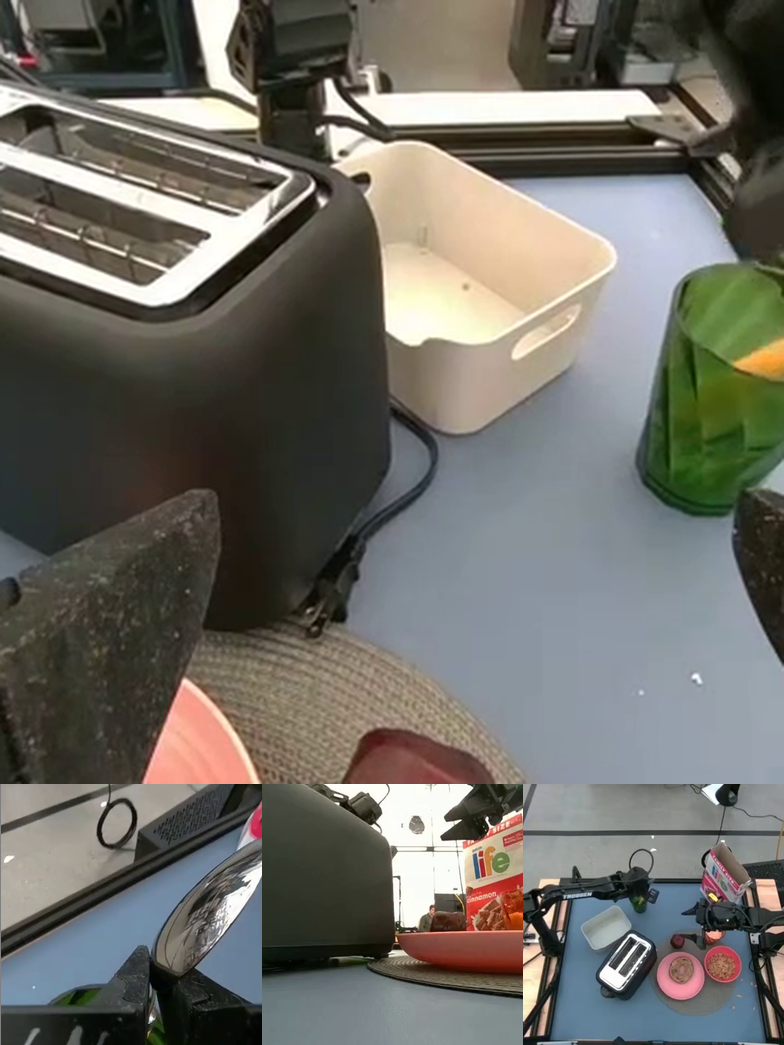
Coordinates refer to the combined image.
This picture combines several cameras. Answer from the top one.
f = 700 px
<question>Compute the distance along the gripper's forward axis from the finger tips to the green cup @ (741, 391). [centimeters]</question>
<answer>20.3</answer>
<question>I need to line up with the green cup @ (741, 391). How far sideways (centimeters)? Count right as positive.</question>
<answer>14.2</answer>
